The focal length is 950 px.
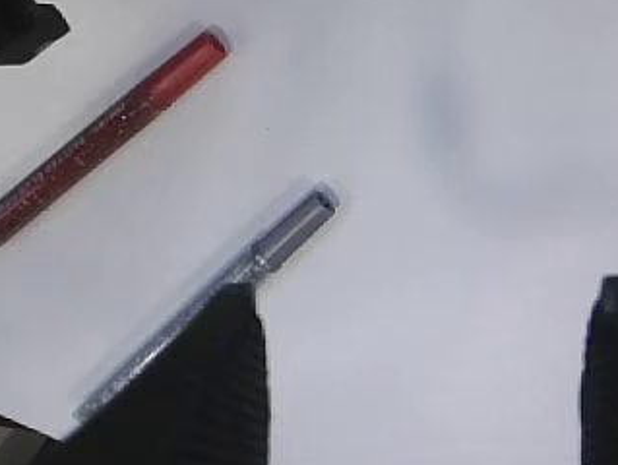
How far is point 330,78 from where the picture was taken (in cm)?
35.4

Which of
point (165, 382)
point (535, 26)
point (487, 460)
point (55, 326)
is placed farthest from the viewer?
point (55, 326)

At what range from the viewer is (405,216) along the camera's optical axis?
1.166ft

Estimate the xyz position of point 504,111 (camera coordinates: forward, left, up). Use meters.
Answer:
(0.338, -0.071, 0.043)

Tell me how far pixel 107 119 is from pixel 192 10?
5.2 centimetres

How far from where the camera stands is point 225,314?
0.362ft

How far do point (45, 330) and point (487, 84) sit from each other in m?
0.202

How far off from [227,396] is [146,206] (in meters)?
0.287

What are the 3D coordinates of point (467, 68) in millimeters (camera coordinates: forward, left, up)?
(339, -57, 59)

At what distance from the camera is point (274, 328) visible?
0.378 metres

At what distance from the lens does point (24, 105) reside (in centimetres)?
39.1

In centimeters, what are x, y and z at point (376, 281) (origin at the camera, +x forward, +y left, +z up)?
(36.3, -2.6, -1.9)

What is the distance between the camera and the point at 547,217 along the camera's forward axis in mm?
340

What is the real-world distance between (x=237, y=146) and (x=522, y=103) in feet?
0.361

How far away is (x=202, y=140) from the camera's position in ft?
1.223

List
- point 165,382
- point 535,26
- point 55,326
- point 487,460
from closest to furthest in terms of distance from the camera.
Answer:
point 165,382 → point 535,26 → point 487,460 → point 55,326

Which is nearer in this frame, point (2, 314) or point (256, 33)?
point (256, 33)

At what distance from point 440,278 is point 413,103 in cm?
6.6

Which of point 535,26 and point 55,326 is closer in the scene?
point 535,26

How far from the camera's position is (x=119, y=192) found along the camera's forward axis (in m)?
0.386

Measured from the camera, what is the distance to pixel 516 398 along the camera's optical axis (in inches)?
13.98

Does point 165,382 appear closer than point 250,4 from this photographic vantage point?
Yes

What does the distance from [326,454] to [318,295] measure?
0.200ft
